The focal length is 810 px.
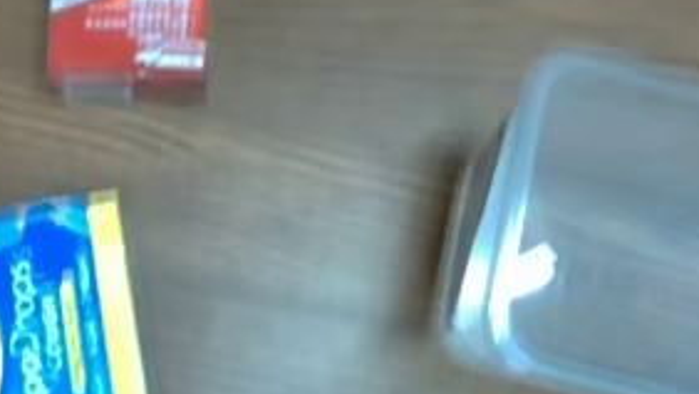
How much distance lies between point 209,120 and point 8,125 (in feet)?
0.31

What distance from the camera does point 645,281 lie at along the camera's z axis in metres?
0.42

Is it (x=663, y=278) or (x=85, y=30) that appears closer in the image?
(x=85, y=30)

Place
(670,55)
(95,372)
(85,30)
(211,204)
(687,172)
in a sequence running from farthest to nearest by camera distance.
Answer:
1. (670,55)
2. (687,172)
3. (211,204)
4. (85,30)
5. (95,372)

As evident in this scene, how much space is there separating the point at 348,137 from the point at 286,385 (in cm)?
12.5

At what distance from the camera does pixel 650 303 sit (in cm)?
41.7

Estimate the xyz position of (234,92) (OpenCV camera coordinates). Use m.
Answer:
(-0.058, -0.052, 0.400)

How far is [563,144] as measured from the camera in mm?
396

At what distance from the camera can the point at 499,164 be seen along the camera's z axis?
1.080ft

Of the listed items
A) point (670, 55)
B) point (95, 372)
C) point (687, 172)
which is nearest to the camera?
point (95, 372)

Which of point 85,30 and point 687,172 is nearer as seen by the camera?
point 85,30

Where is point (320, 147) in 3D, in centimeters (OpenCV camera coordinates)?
(-1.5, -2.5, 40.2)

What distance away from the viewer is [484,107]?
42.5cm

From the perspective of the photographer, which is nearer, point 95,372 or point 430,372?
point 95,372

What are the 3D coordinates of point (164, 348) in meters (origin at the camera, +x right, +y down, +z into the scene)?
(-0.084, 0.068, 0.364)

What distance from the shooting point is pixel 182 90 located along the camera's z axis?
37.7cm

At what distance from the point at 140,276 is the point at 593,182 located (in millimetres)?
236

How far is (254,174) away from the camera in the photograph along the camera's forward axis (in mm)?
392

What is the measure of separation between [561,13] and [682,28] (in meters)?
0.07

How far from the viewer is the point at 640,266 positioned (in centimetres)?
42.0

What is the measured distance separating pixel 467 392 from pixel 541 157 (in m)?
0.12

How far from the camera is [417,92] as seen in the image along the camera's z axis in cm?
41.9

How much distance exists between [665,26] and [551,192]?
0.13 meters
